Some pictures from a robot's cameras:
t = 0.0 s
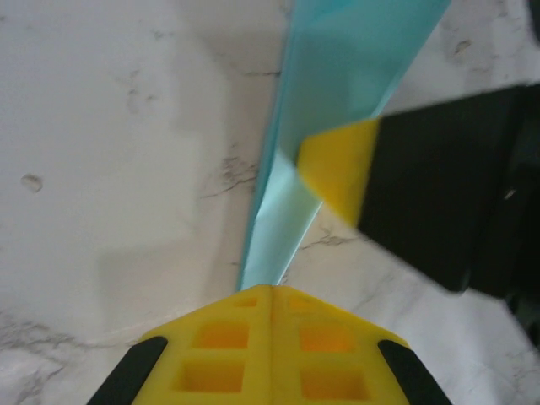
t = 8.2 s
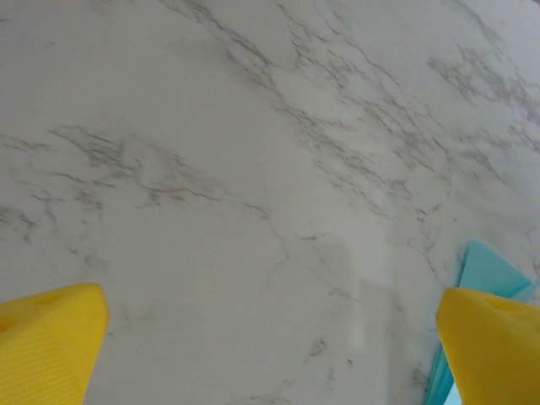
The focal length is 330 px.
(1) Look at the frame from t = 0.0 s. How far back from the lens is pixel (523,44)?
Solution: Pixel (523,44) sits 7.9 in from the camera.
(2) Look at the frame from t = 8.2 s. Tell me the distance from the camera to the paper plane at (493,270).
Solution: The camera sees the paper plane at (493,270) at a depth of 11.2 in.
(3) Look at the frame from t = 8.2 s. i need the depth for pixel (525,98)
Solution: Relative to the camera, pixel (525,98) sits at a depth of 14.2 in.
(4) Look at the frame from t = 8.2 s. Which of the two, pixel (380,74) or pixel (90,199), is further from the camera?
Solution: Of pixel (380,74) and pixel (90,199), the one with the larger depth is pixel (380,74).
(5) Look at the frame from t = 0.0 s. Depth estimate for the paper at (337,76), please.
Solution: The paper at (337,76) lies at roughly 5.3 in from the camera.
